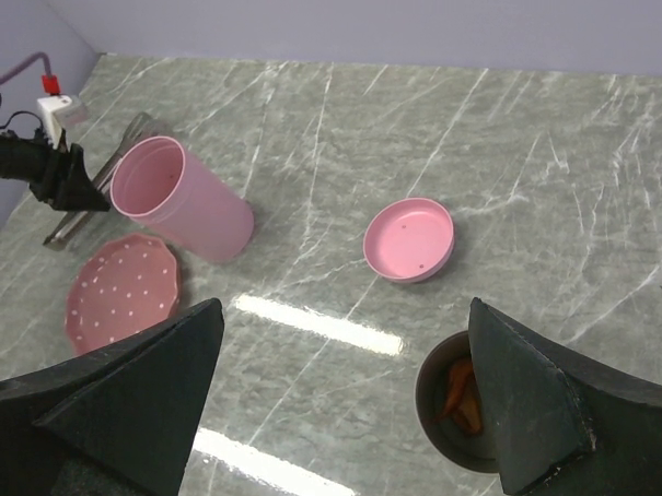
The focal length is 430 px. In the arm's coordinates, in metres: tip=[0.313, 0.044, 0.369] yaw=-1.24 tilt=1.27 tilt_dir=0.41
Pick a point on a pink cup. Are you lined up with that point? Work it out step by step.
Pink cup: pixel (202, 221)
Going straight down, the gripper lands at: (430, 379)
Gap right in the picture ~ -0.270 m
Gap up in the picture ~ 0.199 m
Picture right, in the arm's axes = (cos(yaw), sin(yaw)) = (cos(-1.24), sin(-1.24)) = (0.325, -0.946)
Picture up, in the arm's axes = (-sin(yaw), cos(yaw)) = (0.946, 0.325)
Move = gap right * picture right + gap up * picture up = -0.270 * (0.325, -0.946) + 0.199 * (0.946, 0.325) = (0.101, 0.320) m
New position = tip + move = (0.313, 0.044) + (0.101, 0.320) = (0.414, 0.364) m
Distance to move = sqrt(0.101**2 + 0.320**2) = 0.336 m
Lined up (within 0.02 m)? 0.336 >= 0.02, so no
